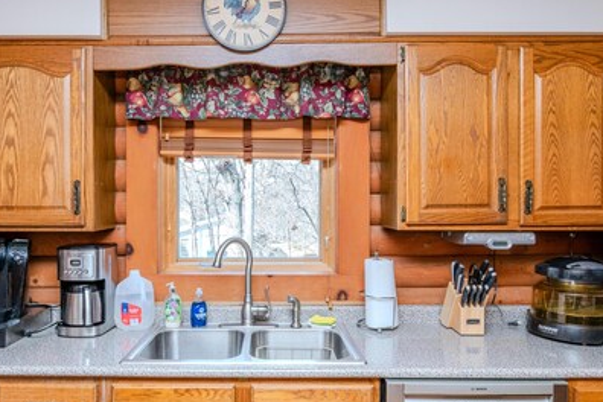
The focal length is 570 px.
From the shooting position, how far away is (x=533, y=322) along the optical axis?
2288mm

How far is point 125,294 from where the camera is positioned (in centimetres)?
232

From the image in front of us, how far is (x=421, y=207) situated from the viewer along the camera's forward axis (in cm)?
223

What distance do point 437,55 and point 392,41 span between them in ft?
0.60

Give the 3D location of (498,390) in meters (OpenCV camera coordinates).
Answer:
(0.63, 0.60, 1.81)

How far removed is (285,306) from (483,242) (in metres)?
0.87

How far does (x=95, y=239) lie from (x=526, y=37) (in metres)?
1.93

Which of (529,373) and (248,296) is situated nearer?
(529,373)

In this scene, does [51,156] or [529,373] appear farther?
[51,156]

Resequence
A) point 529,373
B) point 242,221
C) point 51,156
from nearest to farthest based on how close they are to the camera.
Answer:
point 529,373
point 51,156
point 242,221

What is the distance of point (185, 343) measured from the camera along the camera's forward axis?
7.63 ft

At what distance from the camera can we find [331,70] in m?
2.44

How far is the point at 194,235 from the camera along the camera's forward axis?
8.41 feet

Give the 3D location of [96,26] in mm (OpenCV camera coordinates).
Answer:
(-776, -657, 2175)

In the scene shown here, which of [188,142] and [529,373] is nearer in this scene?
[529,373]

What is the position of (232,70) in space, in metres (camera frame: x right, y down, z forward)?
(-0.29, -0.54, 2.42)

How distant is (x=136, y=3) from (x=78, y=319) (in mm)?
1245

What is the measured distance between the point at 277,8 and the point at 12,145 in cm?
114

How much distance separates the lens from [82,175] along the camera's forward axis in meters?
2.18

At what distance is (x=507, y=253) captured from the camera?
255 centimetres

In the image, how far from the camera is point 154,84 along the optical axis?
242 centimetres

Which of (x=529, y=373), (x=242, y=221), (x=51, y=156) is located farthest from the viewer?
(x=242, y=221)

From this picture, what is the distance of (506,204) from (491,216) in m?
0.07
